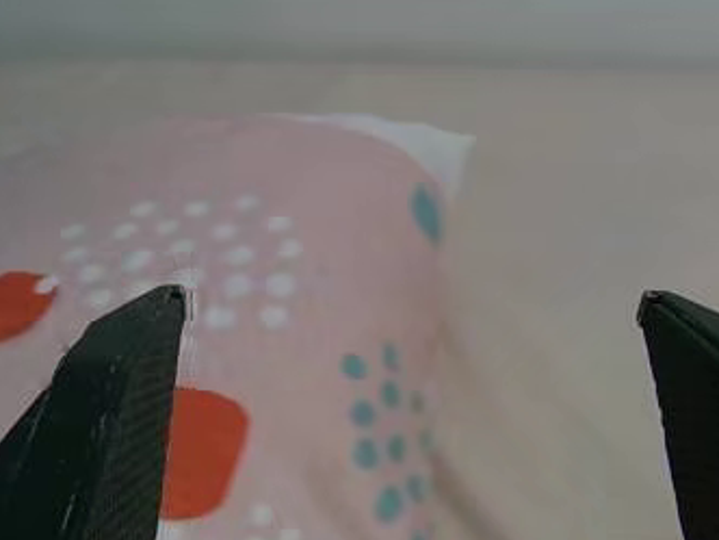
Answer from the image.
Compute the depth difference, the spot at (538,311) minus the spot at (111,354). Answer in m. -> roughly 0.51 meters
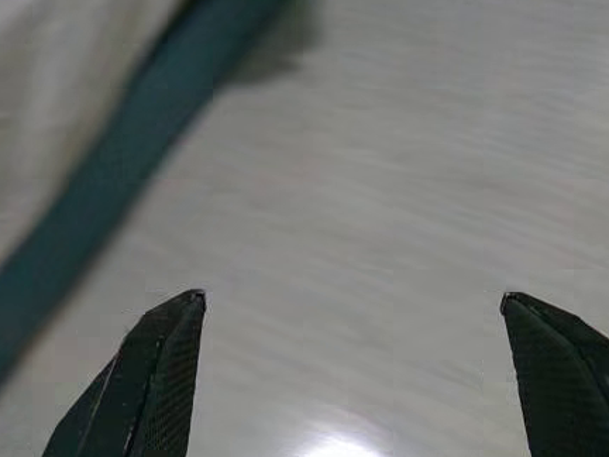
Compute the depth difference, the spot at (385,387) minus the spot at (86,423). Answer in m. -> roughly 0.73 meters
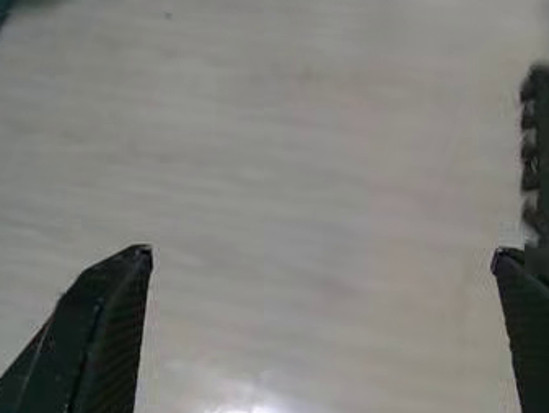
Compute the depth difference, the spot at (321,67) minus the spot at (404,286). Answer in m. -> roughly 0.18 meters
